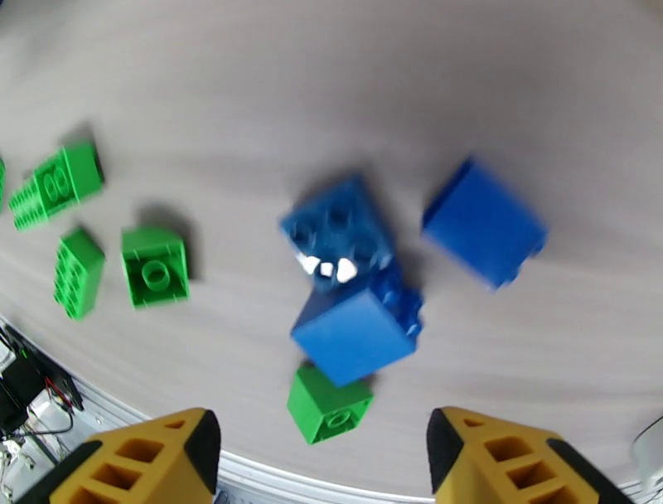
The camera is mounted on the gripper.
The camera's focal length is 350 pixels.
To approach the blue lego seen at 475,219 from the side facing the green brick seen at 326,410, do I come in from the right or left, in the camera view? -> Left.
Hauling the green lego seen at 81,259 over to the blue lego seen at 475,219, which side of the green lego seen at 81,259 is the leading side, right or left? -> Right.
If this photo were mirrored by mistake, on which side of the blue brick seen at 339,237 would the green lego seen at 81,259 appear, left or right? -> Right.
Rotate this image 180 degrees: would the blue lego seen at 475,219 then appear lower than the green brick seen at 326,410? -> Yes.
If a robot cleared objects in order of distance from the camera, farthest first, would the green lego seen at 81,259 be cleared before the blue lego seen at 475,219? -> Yes.
